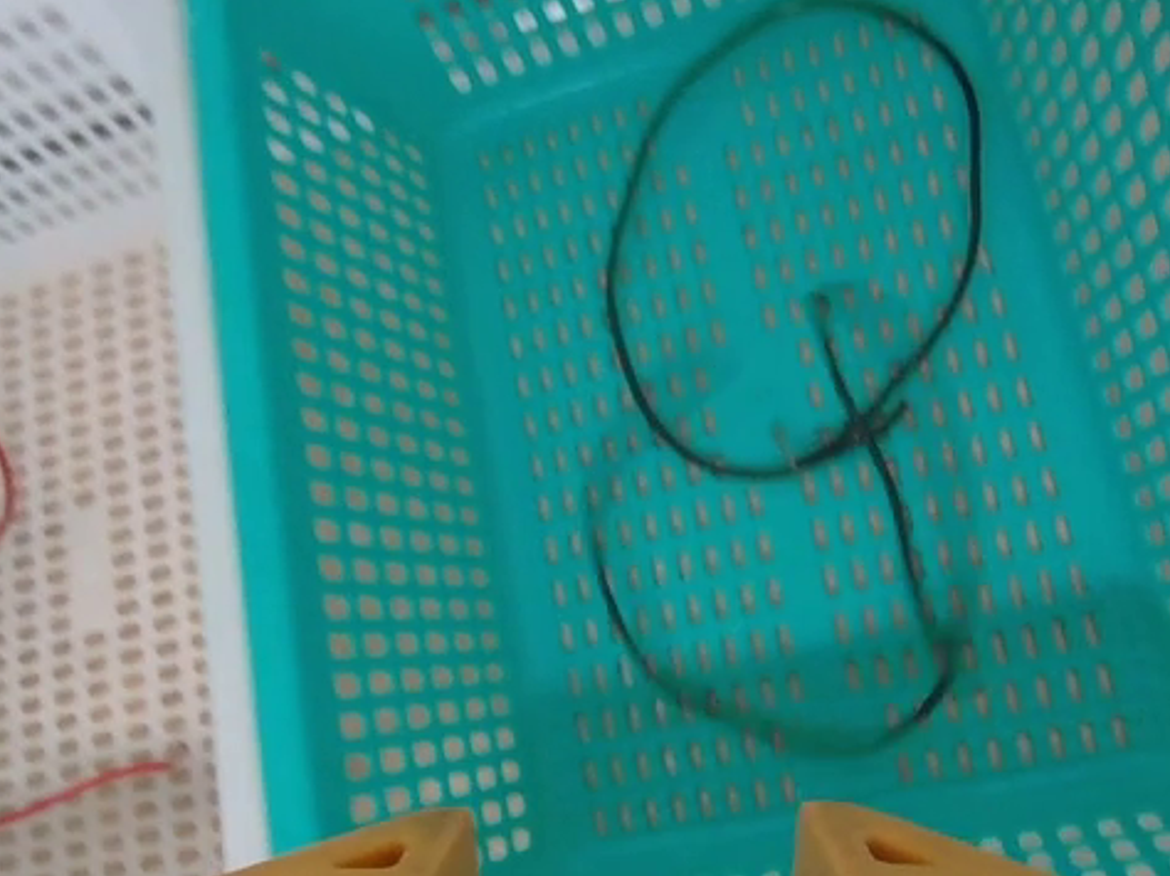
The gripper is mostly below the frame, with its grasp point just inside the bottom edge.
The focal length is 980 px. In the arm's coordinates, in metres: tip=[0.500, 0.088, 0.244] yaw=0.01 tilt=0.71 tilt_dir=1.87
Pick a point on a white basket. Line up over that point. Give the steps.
White basket: at (13, 80)
Spot straight below the gripper: (809, 747)
Offset right in the picture ≈ -0.260 m
Offset up in the picture ≈ 0.224 m
Picture right, in the arm's axes = (cos(yaw), sin(yaw)) = (cos(0.01), sin(0.01)) = (1.000, 0.010)
Picture up, in the arm's axes = (-sin(yaw), cos(yaw)) = (-0.010, 1.000)
Move = offset right * picture right + offset up * picture up = -0.260 * (1.000, 0.010) + 0.224 * (-0.010, 1.000) = (-0.262, 0.221) m
New position = tip + move = (0.500, 0.088) + (-0.262, 0.221) = (0.238, 0.309) m
Distance to move = sqrt((-0.262)^2 + 0.221^2) = 0.343 m
Lined up before the move (within 0.02 m)? 0.343 >= 0.02, so no
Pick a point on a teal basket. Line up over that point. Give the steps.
Teal basket: at (1161, 445)
Spot straight below the gripper: (809, 747)
Offset right in the picture ≈ 0.100 m
Offset up in the picture ≈ 0.083 m
Picture right, in the arm's axes = (cos(yaw), sin(yaw)) = (cos(0.01), sin(0.01)) = (1.000, 0.010)
Picture up, in the arm's axes = (-sin(yaw), cos(yaw)) = (-0.010, 1.000)
Move = offset right * picture right + offset up * picture up = 0.100 * (1.000, 0.010) + 0.083 * (-0.010, 1.000) = (0.099, 0.084) m
New position = tip + move = (0.500, 0.088) + (0.099, 0.084) = (0.599, 0.172) m
Distance to move = sqrt(0.099^2 + 0.084^2) = 0.130 m
Lined up before the move (within 0.02 m)? 0.130 >= 0.02, so no
